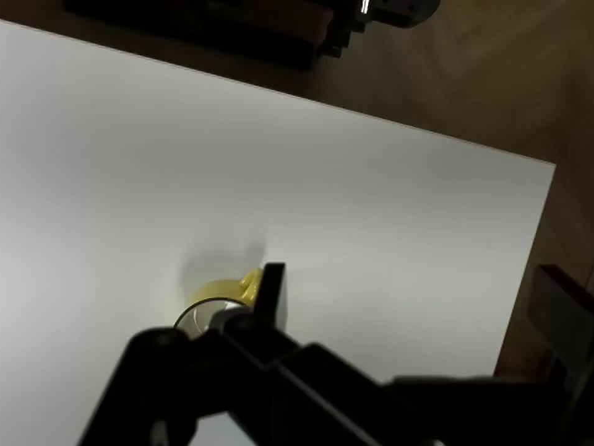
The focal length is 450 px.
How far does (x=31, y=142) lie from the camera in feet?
1.640

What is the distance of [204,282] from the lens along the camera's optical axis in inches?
21.74

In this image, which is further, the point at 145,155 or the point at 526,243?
the point at 526,243

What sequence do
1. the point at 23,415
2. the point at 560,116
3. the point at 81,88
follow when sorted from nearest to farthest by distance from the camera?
1. the point at 81,88
2. the point at 23,415
3. the point at 560,116

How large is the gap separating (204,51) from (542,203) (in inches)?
39.95

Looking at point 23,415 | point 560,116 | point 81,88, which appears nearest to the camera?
point 81,88

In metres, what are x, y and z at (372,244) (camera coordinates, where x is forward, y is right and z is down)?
(0.572, 0.096, 0.028)

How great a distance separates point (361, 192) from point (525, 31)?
1.234 m

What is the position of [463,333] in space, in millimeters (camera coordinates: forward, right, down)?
(615, 230, 153)

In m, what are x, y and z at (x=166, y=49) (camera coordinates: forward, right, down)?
(1.274, -0.357, -0.475)

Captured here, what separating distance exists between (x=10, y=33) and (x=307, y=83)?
3.163 feet

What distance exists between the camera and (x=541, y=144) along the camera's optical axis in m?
1.510

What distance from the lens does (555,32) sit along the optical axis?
4.729 feet

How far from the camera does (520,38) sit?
1426 mm

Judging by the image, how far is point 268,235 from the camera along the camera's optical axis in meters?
0.552

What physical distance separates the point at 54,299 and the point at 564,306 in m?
0.541

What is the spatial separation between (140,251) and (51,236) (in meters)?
0.094

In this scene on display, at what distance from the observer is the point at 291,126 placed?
530 millimetres

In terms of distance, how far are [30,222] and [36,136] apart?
0.307 feet

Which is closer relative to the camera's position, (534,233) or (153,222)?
(153,222)

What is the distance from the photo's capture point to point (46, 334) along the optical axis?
0.541 meters

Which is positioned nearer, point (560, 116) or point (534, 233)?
point (534, 233)

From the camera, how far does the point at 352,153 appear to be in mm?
545
